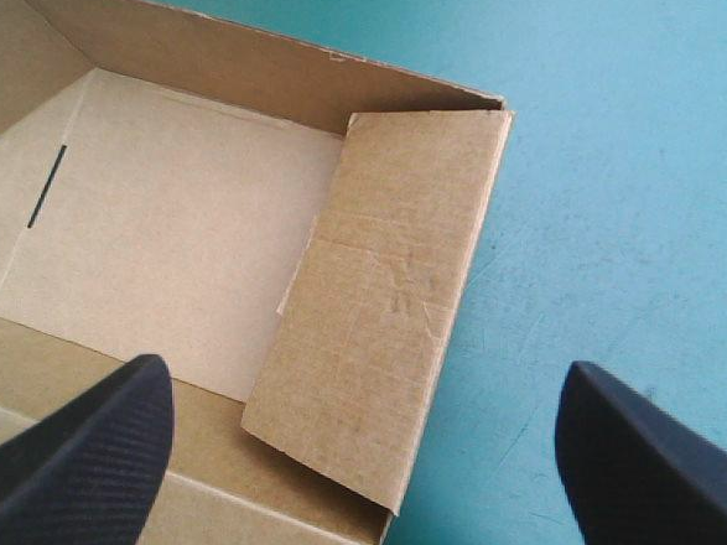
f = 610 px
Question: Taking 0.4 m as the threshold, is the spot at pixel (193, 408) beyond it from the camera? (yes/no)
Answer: no

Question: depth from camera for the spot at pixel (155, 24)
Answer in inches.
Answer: 12.4 in

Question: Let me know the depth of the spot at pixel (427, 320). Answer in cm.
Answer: 24.5 cm

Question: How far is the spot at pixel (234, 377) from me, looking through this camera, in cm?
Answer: 37.8 cm

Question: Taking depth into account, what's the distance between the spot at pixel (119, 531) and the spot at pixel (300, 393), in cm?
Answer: 17.7 cm

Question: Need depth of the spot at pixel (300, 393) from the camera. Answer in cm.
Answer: 27.8 cm

